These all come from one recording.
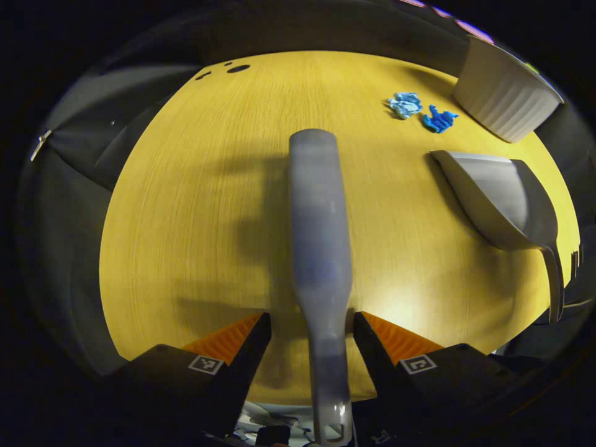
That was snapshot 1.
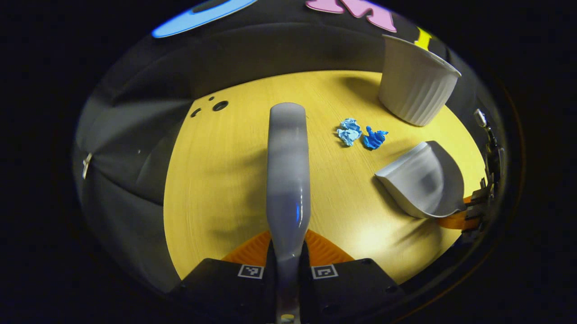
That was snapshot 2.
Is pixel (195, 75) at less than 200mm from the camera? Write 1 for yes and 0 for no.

0

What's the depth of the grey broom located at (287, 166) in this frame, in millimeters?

approx. 106mm

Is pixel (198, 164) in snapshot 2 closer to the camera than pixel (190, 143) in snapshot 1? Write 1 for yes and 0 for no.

0

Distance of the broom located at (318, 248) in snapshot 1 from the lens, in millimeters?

approx. 102mm

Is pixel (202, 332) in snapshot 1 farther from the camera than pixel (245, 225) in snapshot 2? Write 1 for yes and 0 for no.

0

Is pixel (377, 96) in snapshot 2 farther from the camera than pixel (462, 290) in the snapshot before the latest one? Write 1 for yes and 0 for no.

1

